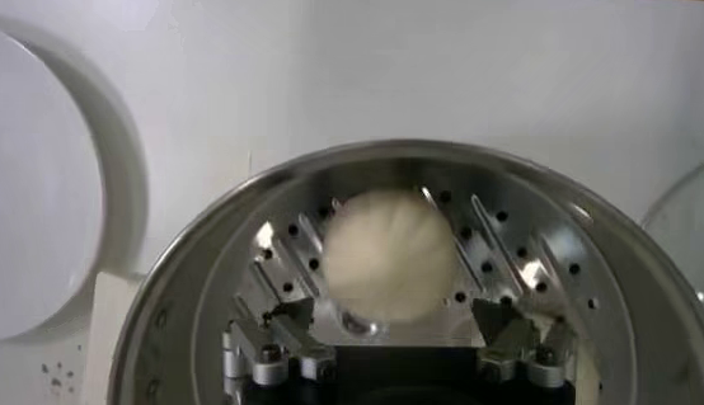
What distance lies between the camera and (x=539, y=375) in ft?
0.471

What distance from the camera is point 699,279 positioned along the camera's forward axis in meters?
0.378

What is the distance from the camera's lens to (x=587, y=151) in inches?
14.92

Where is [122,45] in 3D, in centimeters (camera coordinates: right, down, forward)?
(-21.9, -15.1, 41.7)

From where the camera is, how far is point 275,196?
258 millimetres

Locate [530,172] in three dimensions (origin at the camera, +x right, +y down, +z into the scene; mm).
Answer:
(74, -13, 172)

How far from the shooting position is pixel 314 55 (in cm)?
39.9

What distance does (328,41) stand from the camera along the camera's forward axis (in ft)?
1.299

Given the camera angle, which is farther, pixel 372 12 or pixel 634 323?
pixel 372 12

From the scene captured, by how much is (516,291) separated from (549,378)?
0.115m

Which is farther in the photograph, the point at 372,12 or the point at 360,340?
the point at 372,12

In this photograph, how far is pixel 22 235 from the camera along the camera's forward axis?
0.442m

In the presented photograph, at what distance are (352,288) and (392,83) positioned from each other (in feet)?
0.778

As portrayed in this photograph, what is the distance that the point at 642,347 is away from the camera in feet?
0.763

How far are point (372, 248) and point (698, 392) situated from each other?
171mm

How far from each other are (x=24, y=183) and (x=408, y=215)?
0.417 metres

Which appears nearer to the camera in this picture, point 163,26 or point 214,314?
point 214,314

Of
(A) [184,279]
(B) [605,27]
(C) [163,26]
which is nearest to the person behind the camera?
(A) [184,279]

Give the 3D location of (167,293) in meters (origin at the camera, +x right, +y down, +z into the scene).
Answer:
(-0.094, 0.047, 0.220)

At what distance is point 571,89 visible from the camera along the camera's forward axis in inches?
14.79

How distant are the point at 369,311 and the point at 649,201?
316 millimetres

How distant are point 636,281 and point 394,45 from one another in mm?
277

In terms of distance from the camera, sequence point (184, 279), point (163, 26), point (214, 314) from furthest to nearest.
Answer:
point (163, 26) → point (214, 314) → point (184, 279)
